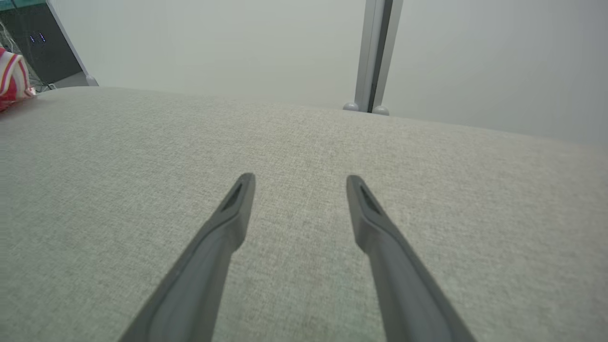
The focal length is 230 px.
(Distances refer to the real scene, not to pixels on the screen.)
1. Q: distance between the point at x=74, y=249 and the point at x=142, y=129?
0.150 m
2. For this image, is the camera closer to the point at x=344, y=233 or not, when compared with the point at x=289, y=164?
Yes
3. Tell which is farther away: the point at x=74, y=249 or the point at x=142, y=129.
The point at x=142, y=129
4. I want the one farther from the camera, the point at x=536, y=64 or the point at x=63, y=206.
The point at x=536, y=64
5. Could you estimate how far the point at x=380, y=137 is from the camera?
0.231 m
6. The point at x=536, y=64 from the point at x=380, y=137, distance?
0.412 m
